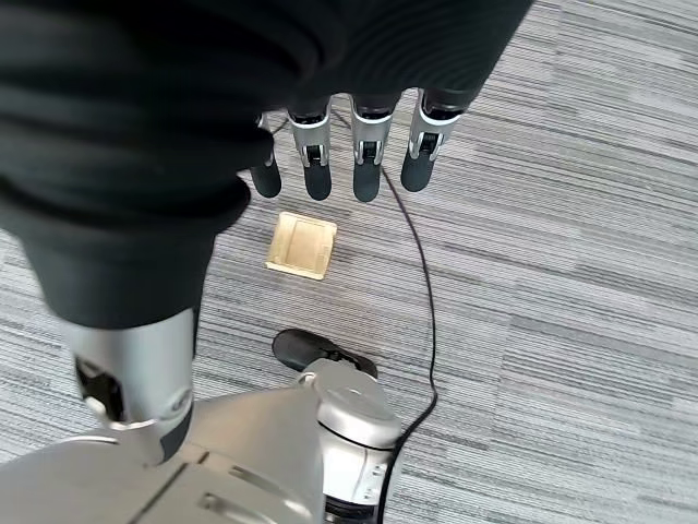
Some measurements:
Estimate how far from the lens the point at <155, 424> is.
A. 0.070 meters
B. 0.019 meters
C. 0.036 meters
A

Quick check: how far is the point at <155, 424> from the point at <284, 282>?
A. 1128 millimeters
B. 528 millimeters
B

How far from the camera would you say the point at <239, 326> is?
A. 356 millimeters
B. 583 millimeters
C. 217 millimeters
B

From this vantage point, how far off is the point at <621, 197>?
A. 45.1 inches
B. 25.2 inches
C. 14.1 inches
B

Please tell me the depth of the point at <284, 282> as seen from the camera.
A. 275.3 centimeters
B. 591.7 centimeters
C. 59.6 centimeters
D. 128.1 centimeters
C

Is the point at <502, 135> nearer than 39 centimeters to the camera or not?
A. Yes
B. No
B

